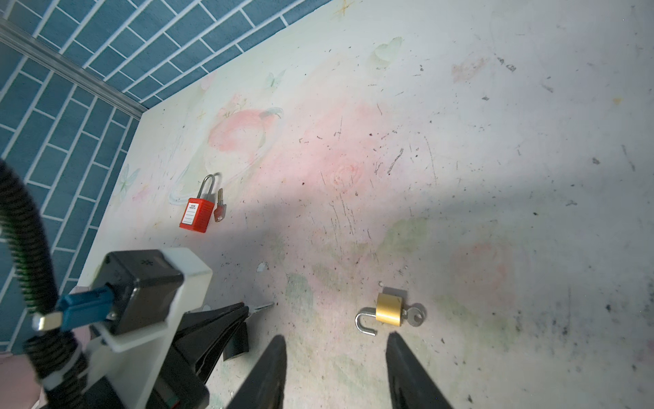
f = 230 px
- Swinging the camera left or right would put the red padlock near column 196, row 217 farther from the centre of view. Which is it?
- Right
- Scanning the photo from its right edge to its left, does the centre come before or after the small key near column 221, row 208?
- Before
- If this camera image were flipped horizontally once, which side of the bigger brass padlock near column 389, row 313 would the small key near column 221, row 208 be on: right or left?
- Right
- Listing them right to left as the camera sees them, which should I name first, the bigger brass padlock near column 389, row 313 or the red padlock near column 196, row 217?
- The bigger brass padlock
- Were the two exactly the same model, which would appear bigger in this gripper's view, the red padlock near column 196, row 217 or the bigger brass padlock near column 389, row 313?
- The bigger brass padlock
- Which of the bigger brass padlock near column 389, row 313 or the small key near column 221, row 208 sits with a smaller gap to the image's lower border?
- The bigger brass padlock
